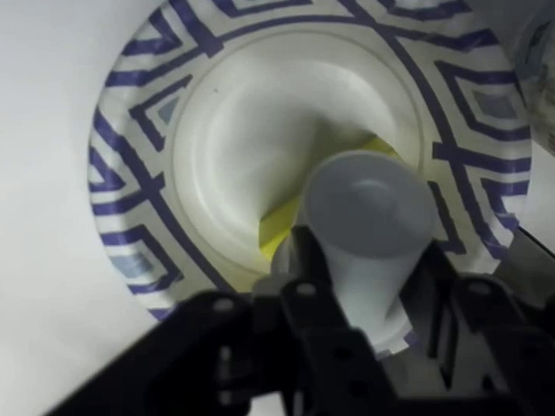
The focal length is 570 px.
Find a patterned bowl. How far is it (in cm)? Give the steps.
Location: (329, 5)
Endpoints: (88, 151), (519, 92)
Size in pixels = sqrt((519 - 88)^2 + (151 - 92)^2) = 435 px
Actual size: about 14.3 cm
Distance from the camera = focal length * actual size / size in pixels = 570 * 14.3 / 435 = 18.7 cm
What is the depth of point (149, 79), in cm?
18.7
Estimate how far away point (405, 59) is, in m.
0.208
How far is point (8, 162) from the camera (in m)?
0.226
